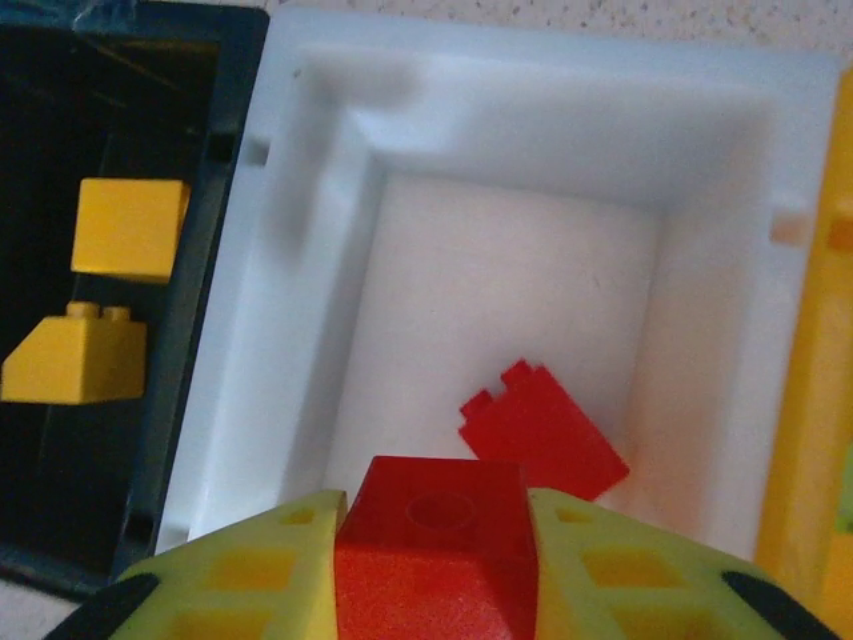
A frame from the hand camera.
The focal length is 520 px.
Tell me how much farther the gripper must advance to line up with the white bin near (x=313, y=200). 6.9 cm
Left or right: which way must the jaws travel to line up with the white bin near (x=313, y=200)? Left
Give me the range from the camera to the red brick near (x=436, y=567). 7.3 cm
Vertical misalignment, gripper frame, to the white bin near (x=313, y=200): how much and which way? Up: 4.1 cm
